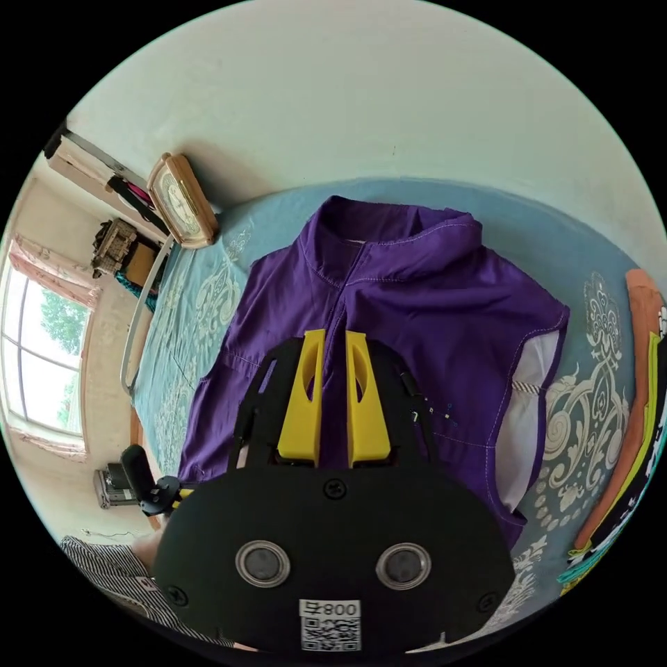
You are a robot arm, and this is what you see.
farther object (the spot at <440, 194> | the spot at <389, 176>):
The spot at <389, 176>.
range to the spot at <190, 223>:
41.1cm.
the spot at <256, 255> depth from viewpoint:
30.3cm.
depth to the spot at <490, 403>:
12.5cm.
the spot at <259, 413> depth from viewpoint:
7.0cm.
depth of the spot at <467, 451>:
12.4cm.
